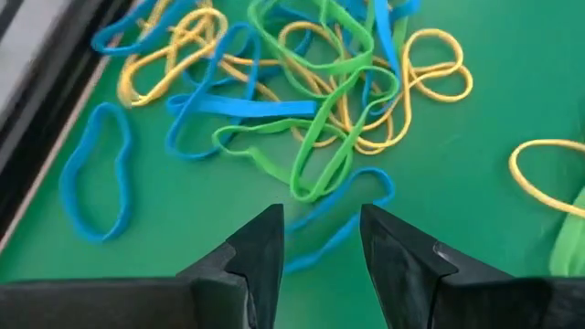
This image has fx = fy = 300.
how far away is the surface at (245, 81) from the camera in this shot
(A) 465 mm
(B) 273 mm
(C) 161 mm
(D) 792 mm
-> (C) 161 mm
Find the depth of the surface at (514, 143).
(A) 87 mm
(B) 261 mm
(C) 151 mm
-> (C) 151 mm
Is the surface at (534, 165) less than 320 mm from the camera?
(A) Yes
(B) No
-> (A) Yes
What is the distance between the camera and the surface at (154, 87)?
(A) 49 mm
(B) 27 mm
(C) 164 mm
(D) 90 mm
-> (C) 164 mm
